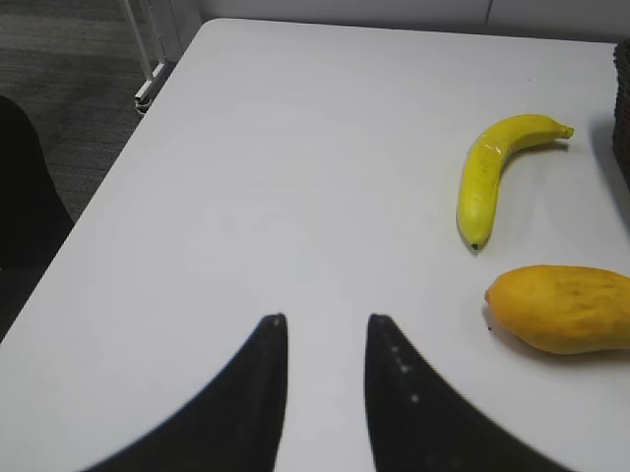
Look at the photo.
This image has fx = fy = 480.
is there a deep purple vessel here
no
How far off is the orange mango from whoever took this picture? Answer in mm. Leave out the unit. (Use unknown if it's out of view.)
297
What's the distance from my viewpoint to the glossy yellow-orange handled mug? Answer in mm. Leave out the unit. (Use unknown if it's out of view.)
unknown
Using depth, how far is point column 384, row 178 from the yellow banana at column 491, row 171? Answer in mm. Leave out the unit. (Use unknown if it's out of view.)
91
